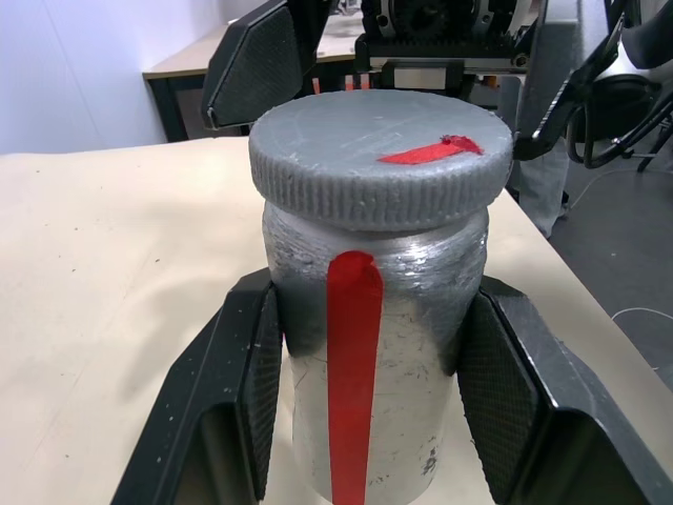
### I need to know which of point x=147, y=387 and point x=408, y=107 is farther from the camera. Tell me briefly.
Point x=147, y=387 is more distant.

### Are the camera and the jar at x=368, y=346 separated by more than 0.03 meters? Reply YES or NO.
YES

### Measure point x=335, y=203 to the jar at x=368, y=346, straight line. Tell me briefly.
It comes to 0.028 meters.

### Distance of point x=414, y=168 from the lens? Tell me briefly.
Its depth is about 0.060 meters.

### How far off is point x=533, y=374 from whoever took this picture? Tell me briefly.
The camera is 0.061 meters from point x=533, y=374.

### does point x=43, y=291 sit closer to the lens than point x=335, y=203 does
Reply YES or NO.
NO

